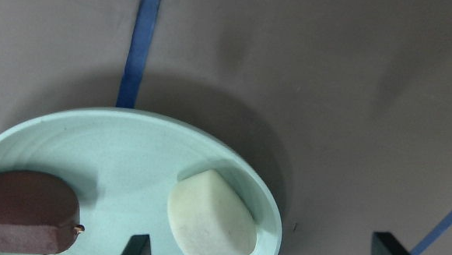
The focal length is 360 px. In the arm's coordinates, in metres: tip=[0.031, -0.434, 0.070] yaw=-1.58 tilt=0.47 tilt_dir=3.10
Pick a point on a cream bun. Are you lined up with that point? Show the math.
Cream bun: pixel (211, 218)
Spot straight below the gripper: (254, 170)
Gap right in the image ≈ -0.025 m
Gap up in the image ≈ -0.032 m
Image right, in the arm's axes = (cos(yaw), sin(yaw)) = (cos(-1.58), sin(-1.58)) = (-0.009, -1.000)
Image up, in the arm's axes = (-sin(yaw), cos(yaw)) = (1.000, -0.009)
Move = gap right * image right + gap up * image up = -0.025 * (-0.009, -1.000) + (-0.032) * (1.000, -0.009) = (-0.032, 0.025) m
New position = tip + move = (0.031, -0.434) + (-0.032, 0.025) = (-0.001, -0.409) m
Length of the move = sqrt((-0.032)^2 + 0.025^2) = 0.041 m
Lined up (within 0.02 m)? 0.041 >= 0.02, so no
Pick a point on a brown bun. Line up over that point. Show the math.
Brown bun: pixel (26, 213)
Spot straight below the gripper: (254, 170)
Gap right in the image ≈ -0.129 m
Gap up in the image ≈ -0.021 m
Image right, in the arm's axes = (cos(yaw), sin(yaw)) = (cos(-1.58), sin(-1.58)) = (-0.009, -1.000)
Image up, in the arm's axes = (-sin(yaw), cos(yaw)) = (1.000, -0.009)
Move = gap right * image right + gap up * image up = -0.129 * (-0.009, -1.000) + (-0.021) * (1.000, -0.009) = (-0.020, 0.129) m
New position = tip + move = (0.031, -0.434) + (-0.020, 0.129) = (0.011, -0.305) m
Length of the move = sqrt((-0.020)^2 + 0.129^2) = 0.131 m
Lined up to begin with (within 0.02 m)? 0.131 >= 0.02, so no
